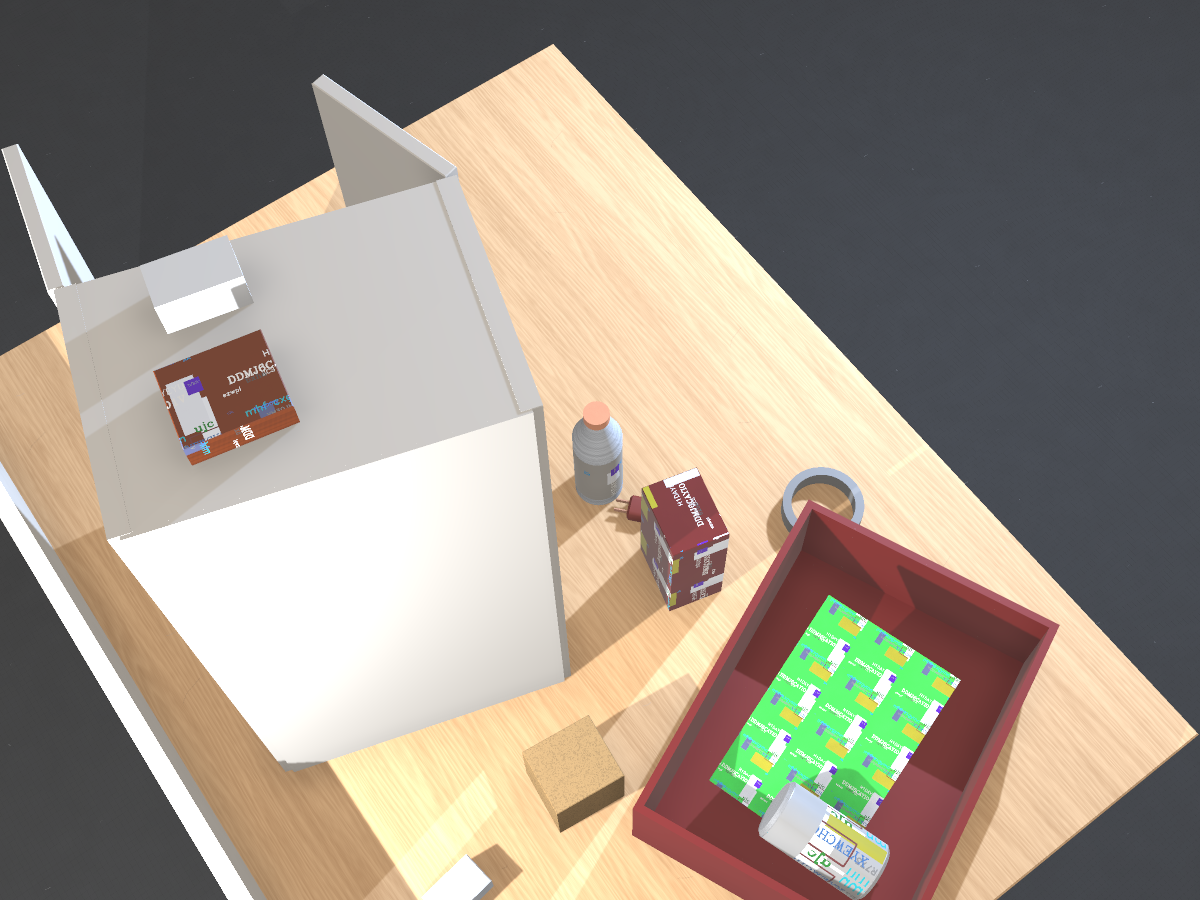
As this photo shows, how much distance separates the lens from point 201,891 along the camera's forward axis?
2.418 m

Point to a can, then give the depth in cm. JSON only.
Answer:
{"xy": [824, 841], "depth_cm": 151.5}

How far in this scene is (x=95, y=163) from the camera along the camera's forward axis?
3084 mm

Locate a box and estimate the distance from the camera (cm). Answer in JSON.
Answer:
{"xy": [683, 538], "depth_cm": 161.4}

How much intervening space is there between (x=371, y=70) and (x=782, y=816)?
2.145 metres

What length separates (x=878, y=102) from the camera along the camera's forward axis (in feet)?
10.248

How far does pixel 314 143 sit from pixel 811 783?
1.976 metres

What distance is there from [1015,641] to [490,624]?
0.606m

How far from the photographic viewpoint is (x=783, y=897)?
1.498 m

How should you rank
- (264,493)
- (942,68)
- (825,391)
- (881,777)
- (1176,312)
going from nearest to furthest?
(264,493) → (881,777) → (825,391) → (1176,312) → (942,68)

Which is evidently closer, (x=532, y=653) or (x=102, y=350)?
(x=102, y=350)

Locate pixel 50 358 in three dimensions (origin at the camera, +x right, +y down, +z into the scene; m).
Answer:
(-0.703, -0.117, 1.924)

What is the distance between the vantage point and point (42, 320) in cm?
291.4

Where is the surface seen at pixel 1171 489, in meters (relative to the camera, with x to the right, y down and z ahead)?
(1.031, 0.071, 2.712)

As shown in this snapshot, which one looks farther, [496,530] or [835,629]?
[835,629]

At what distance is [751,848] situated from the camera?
1626 millimetres

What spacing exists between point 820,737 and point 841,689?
0.055 metres

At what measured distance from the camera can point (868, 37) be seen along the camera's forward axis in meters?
3.203

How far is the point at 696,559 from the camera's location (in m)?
1.642
